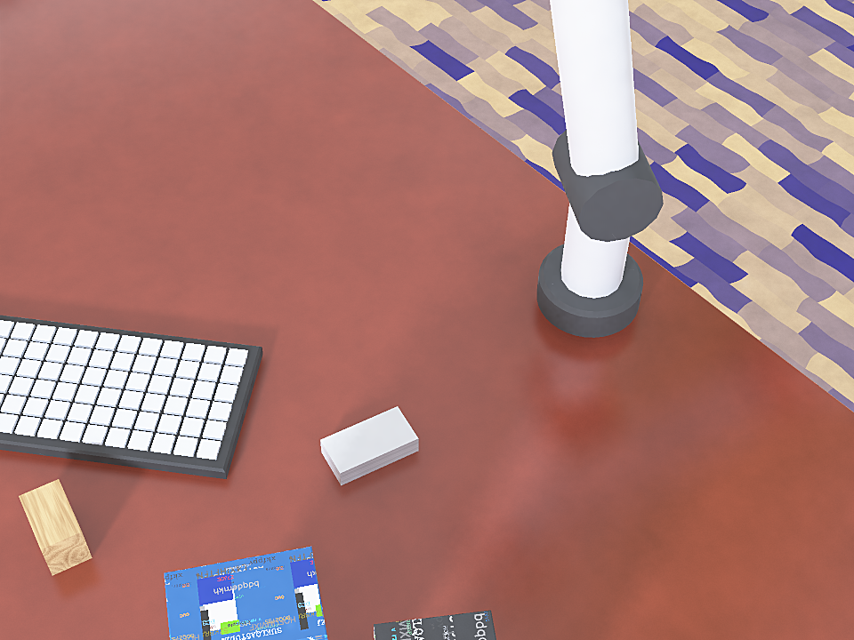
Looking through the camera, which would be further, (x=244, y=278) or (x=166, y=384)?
(x=244, y=278)

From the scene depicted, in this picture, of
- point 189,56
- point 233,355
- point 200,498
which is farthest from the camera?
point 189,56

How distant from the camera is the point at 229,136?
4.282ft

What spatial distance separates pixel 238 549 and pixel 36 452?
19.3 cm

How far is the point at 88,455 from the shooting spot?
104.7cm

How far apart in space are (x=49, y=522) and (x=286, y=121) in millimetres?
515

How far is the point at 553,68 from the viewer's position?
275.8 cm

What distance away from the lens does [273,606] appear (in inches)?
31.02

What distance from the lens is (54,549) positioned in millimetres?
968

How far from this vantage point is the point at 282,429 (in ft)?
3.536

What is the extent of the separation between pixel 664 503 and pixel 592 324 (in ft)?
0.573

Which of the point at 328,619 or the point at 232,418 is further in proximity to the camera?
the point at 232,418

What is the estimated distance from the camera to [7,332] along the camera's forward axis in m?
1.120

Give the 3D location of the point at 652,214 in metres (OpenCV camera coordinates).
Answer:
(0.181, -0.085, 1.039)

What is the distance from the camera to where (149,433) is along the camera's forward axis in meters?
1.054

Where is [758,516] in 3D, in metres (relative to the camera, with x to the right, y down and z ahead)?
(0.263, 0.156, 1.027)

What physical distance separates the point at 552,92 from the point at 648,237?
17.39 inches

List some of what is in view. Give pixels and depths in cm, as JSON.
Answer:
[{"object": "block", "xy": [369, 445], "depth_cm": 104.6}]
